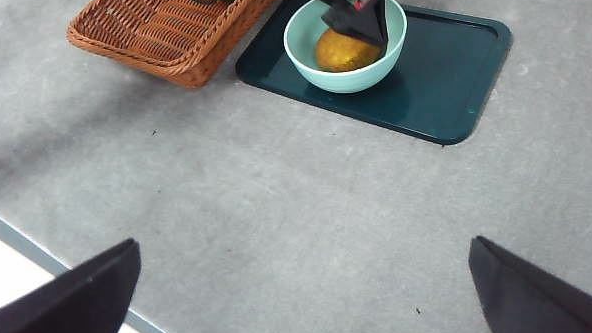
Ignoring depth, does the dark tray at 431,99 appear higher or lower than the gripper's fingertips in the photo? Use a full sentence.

The dark tray at 431,99 is higher in the photo.

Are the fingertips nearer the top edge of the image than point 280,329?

Yes.

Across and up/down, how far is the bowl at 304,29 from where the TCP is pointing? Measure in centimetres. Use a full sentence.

Getting the TCP in line with the bowl at 304,29 takes 0.1 centimeters to the left and 1.4 centimeters up.

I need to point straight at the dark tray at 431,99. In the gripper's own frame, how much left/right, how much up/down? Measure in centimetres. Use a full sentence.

The in-plane displacement from the gripper axis to the dark tray at 431,99 amounts to 12.3 centimeters to the right and 4.7 centimeters down.

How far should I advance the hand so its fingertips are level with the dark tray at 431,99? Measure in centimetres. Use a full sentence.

The dark tray at 431,99 lies ahead of the gripper tips, along the gripper axis, by 32.0 centimeters.

